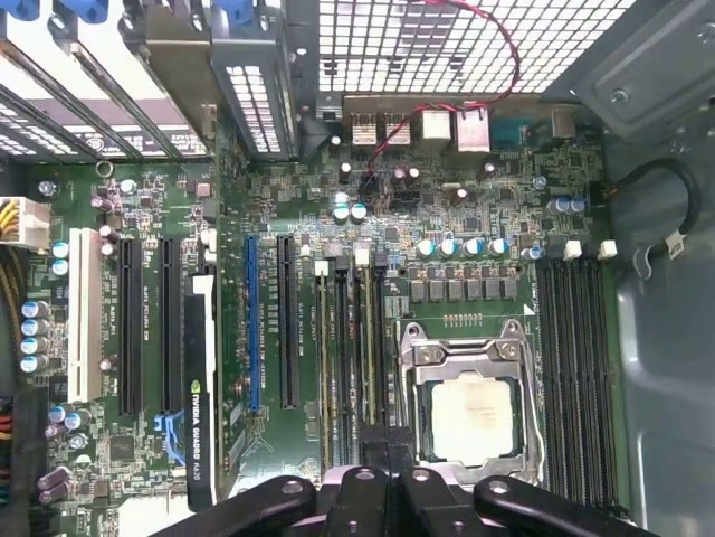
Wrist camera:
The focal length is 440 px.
From the camera's viewpoint, the closer of the spot at pixel (582,380) and the spot at pixel (534,491) is the spot at pixel (534,491).
Relative to the camera, the spot at pixel (584,308) sits at a depth of 24.8 centimeters.
The spot at pixel (288,228) sits 24.2 centimeters from the camera.
Looking at the spot at pixel (189,105) and the spot at pixel (305,351), the one further back is the spot at pixel (305,351).
Judging by eye, the spot at pixel (577,55) is 18.6 centimeters from the camera.
